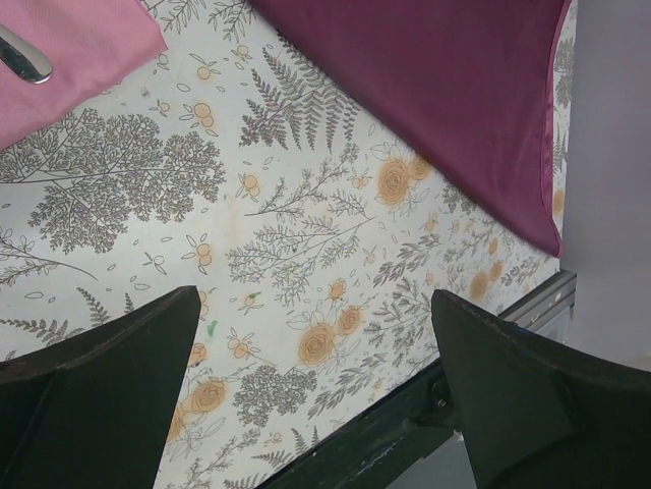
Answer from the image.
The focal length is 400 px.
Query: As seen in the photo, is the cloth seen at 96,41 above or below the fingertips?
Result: Above.
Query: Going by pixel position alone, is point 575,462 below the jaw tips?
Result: Yes.
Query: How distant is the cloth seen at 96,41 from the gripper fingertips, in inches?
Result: About 7.4in.
